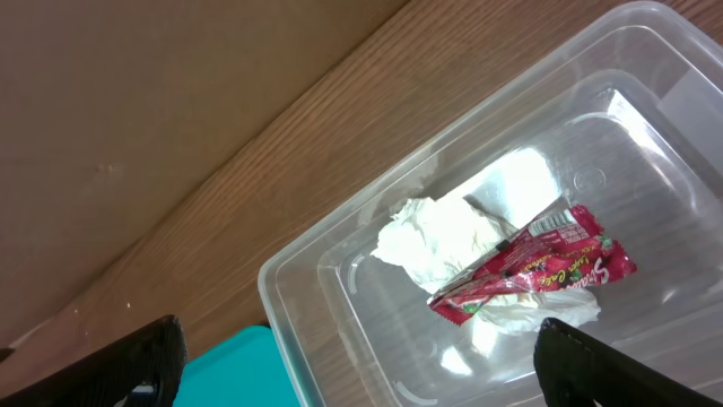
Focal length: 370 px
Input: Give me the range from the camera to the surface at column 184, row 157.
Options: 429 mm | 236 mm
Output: 429 mm
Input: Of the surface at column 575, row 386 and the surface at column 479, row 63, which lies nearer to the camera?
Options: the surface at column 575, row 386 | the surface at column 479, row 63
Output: the surface at column 575, row 386
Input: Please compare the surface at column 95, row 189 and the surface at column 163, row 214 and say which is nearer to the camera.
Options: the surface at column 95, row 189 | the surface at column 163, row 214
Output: the surface at column 95, row 189
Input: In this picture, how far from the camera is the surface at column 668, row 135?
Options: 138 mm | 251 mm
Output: 251 mm
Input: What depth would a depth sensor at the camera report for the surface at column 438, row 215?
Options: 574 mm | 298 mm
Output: 298 mm
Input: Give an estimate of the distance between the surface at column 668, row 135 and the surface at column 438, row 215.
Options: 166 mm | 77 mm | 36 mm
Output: 166 mm
